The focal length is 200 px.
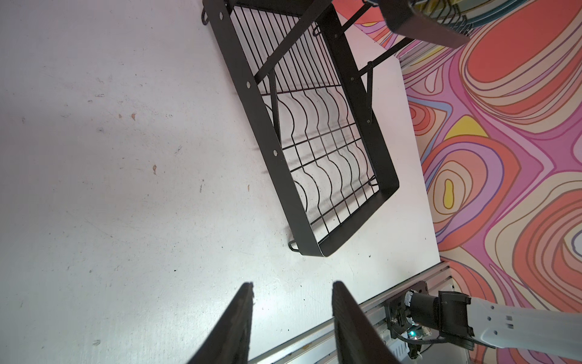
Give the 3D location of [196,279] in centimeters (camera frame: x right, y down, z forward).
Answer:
(-11.8, 11.6, 25.0)

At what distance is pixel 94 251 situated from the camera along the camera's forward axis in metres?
0.202

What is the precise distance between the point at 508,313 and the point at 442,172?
1.591 ft

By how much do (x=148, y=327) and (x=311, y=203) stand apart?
0.269 m

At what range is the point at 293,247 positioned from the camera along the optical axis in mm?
339

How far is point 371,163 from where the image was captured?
0.483m

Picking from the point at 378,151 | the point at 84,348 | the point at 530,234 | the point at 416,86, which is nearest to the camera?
the point at 84,348

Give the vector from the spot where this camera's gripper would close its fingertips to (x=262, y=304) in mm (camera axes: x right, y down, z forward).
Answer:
(-44, 117, 197)

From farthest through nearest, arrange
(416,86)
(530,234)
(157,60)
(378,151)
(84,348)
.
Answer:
(416,86)
(530,234)
(378,151)
(157,60)
(84,348)

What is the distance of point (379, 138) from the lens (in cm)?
45.4

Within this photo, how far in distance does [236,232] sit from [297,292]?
139mm

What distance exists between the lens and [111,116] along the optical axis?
0.759 ft

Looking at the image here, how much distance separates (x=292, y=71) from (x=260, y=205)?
263mm

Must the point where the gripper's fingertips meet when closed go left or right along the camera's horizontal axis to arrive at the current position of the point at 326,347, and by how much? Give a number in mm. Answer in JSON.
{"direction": "right", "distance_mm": 55}

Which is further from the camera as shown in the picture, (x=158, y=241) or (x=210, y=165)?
(x=210, y=165)

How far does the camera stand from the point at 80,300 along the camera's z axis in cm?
19.1

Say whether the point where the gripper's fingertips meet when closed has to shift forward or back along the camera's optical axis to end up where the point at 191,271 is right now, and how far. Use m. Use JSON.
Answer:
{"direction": "forward", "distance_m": 0.154}

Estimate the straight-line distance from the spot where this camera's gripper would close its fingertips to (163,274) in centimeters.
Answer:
20.8

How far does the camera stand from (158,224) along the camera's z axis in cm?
23.8

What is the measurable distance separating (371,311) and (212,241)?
354 mm

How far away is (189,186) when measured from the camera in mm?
265

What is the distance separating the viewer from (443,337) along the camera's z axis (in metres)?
0.397

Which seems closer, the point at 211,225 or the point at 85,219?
the point at 85,219

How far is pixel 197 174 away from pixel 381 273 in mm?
435

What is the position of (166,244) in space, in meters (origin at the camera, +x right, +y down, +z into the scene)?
(-0.148, 0.072, 0.239)

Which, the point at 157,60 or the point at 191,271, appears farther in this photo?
the point at 157,60

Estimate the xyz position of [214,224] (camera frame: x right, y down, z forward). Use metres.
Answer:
(-0.106, 0.057, 0.275)
